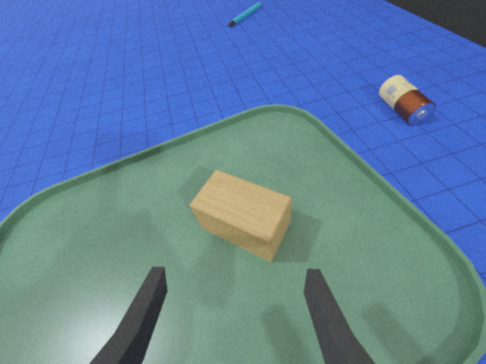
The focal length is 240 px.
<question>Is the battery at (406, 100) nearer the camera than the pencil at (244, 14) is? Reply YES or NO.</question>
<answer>YES</answer>
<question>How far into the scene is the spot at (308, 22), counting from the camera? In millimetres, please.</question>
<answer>410 millimetres</answer>
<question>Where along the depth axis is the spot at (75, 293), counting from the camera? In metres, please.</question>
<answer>0.175 metres</answer>
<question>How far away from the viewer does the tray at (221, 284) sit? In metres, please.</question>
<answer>0.167 metres</answer>
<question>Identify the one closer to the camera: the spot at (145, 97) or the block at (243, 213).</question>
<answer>the block at (243, 213)</answer>
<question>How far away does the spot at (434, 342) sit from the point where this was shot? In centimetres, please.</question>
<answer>13.5 centimetres</answer>
